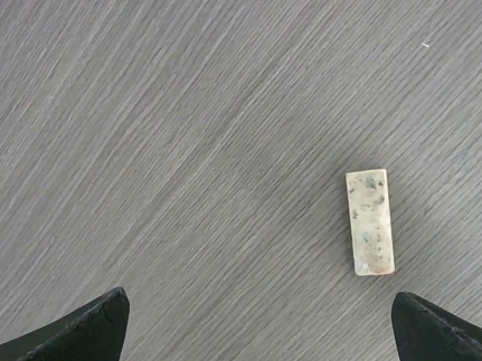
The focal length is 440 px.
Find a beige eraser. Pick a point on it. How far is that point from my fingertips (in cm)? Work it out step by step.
Where the fingertips would meet: at (264, 296), depth ≈ 14.9 cm
Beige eraser: at (368, 196), depth ≈ 22.1 cm
Ahead = object depth - fingertip depth = 22.1 - 14.9 = 7.2 cm
Right of the fingertips ≈ 5.1 cm
Down from the fingertips ≈ -4.2 cm
Total distance = sqrt(ahead^2 + right^2 + down^2) = sqrt(7.2^2 + 5.1^2 + (-4.2)^2) = 9.8 cm
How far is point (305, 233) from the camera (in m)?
0.244
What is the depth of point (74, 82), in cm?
26.9
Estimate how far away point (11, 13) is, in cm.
27.5
